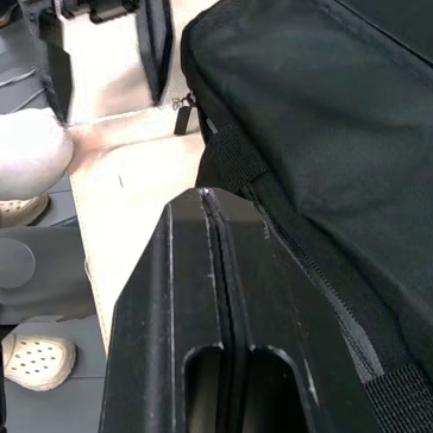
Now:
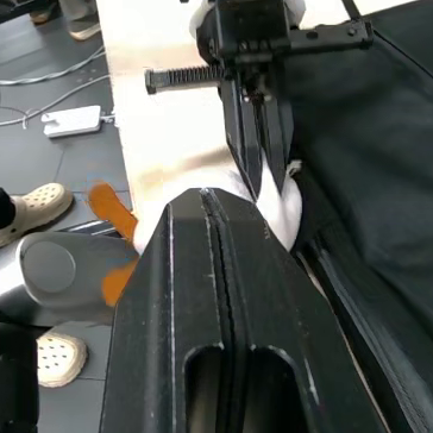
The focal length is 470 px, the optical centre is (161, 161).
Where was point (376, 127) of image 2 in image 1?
[302, 72]
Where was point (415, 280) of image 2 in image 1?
[346, 221]
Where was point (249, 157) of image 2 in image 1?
moved
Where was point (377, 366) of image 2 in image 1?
hidden
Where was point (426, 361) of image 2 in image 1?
[360, 302]
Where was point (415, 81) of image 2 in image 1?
[340, 22]
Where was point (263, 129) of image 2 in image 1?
moved
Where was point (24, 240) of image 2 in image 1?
out of view
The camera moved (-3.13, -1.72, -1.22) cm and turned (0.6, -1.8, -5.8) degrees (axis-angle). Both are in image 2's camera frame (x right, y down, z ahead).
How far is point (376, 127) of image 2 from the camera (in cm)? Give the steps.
Match in image 1: (302, 72)
Lens distortion: small
Without the rotation = (302, 72) rotated by (-0.6, 1.8, 5.8) degrees = (326, 92)
Disparity in x = 326 − 376 = -50 px
Pixels from centre = 326 − 161 = 165 px
Depth = (focal length × move right − pixels from centre × move ahead) / disparity = (470 × (-3.13) − 165 × (-1.22)) / (-50) = (-1471.1 − (-201.3)) / (-50) = -1269.8 / (-50) = 25.4 cm
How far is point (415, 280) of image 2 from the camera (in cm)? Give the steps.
Match in image 1: (346, 221)
Lens distortion: small
Without the rotation = (346, 221) rotated by (-0.6, 1.8, 5.8) degrees = (356, 246)
Disparity in x = 356 − 415 = -59 px
Pixels from centre = 356 − 161 = 195 px
Depth = (focal length × move right − pixels from centre × move ahead) / disparity = (470 × (-3.13) − 195 × (-1.22)) / (-59) = (-1471.1 − (-237.9)) / (-59) = -1233.2 / (-59) = 20.9 cm
